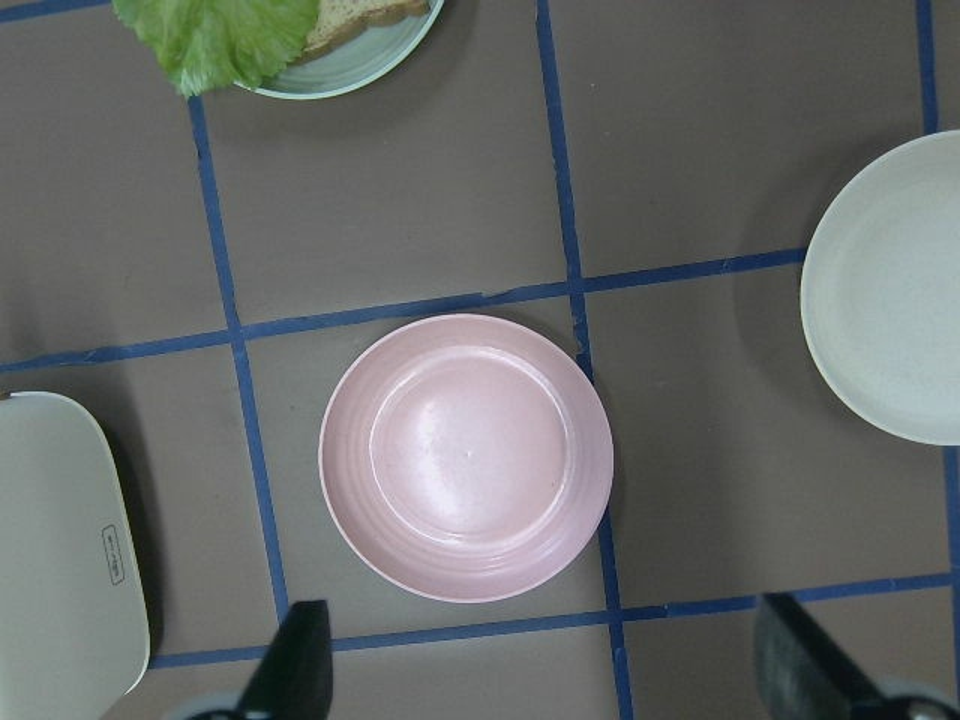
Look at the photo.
1. With the gripper opened to 38 centimeters, will the plate at (468, 446) fit between the fingers?
yes
